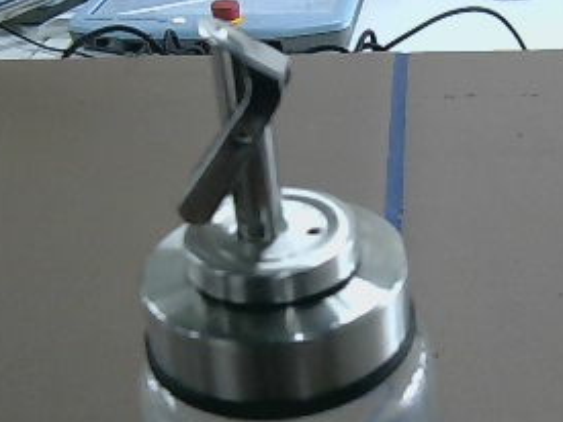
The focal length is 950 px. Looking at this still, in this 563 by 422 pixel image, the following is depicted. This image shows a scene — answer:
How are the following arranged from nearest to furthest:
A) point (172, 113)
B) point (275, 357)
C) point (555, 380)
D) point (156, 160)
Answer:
1. point (275, 357)
2. point (555, 380)
3. point (156, 160)
4. point (172, 113)

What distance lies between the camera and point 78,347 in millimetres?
431

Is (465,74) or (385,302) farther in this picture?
(465,74)

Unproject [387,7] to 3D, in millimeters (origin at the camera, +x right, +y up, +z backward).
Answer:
(121, 231, -1071)

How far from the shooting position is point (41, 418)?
0.394 metres

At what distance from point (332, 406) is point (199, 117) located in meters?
0.471

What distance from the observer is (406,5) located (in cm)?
107.4

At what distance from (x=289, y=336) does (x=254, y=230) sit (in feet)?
0.071

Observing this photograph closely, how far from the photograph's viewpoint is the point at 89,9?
104.2 cm

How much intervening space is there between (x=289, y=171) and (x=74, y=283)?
14.5 cm

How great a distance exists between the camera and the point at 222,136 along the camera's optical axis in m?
0.165

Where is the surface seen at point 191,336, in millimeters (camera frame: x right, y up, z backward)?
(-15, -22, -166)

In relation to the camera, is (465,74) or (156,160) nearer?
(156,160)

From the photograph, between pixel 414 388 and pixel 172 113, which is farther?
pixel 172 113

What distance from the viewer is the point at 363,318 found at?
16.6cm

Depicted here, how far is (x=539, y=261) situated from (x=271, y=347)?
32.2 cm

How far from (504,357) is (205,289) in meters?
0.257

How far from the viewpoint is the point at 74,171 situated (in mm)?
573

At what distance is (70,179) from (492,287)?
0.260 meters

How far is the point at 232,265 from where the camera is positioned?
0.169m

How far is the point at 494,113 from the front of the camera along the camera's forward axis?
59.7 cm

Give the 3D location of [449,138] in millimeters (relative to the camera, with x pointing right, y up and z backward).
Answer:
(103, 45, -575)

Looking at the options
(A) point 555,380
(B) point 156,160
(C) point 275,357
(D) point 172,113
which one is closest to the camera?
(C) point 275,357
